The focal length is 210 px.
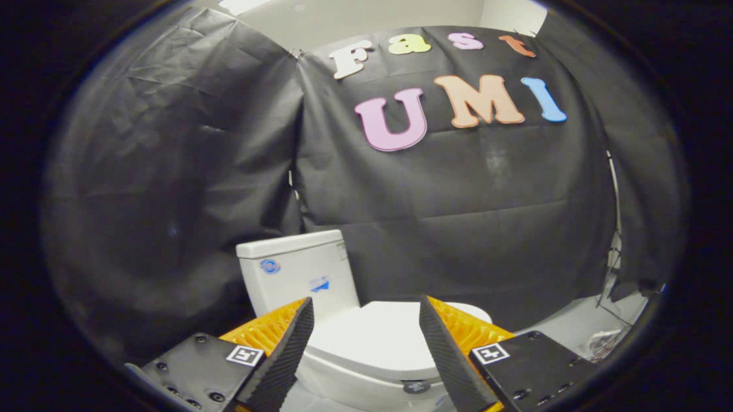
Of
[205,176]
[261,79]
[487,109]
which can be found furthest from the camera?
[261,79]

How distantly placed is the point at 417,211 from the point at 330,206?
0.38 m

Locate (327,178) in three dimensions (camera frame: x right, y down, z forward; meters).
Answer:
(-0.178, -0.142, 0.955)

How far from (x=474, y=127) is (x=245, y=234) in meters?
0.97

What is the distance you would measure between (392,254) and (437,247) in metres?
0.19

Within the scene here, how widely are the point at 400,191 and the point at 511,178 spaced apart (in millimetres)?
450

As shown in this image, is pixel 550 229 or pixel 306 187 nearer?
pixel 550 229

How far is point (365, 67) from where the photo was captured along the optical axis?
89.6cm

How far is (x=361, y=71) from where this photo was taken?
90.6 centimetres

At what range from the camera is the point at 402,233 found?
83.7 centimetres

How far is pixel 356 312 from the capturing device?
0.57m

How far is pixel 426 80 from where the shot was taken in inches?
30.67

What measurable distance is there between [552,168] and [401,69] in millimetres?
839

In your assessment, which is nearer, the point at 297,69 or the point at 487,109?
the point at 487,109

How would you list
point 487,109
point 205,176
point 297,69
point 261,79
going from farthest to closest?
point 297,69 → point 261,79 → point 487,109 → point 205,176

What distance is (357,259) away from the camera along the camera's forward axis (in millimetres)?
899

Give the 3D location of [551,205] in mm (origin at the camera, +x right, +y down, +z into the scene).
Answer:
(729, -20, 616)

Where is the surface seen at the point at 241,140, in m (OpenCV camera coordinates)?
(-0.502, -0.308, 0.724)

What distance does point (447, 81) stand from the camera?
0.73 meters

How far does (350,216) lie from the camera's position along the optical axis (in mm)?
919

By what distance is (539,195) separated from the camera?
0.64 metres

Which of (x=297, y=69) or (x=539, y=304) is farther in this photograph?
(x=297, y=69)

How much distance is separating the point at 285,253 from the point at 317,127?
2.422ft
